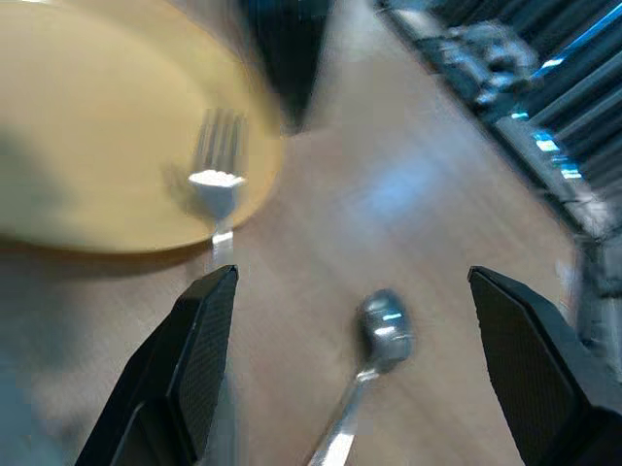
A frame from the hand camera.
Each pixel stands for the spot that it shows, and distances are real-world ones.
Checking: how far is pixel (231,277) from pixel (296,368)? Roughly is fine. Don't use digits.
Ninety-nine millimetres.
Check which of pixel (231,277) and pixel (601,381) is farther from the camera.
Pixel (231,277).
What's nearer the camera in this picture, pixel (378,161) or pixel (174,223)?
Pixel (174,223).
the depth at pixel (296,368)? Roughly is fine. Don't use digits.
One hundred eighty-six millimetres.
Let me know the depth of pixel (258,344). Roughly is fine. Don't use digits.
One hundred eighty-two millimetres.
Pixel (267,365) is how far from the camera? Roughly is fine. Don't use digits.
One hundred seventy-eight millimetres.
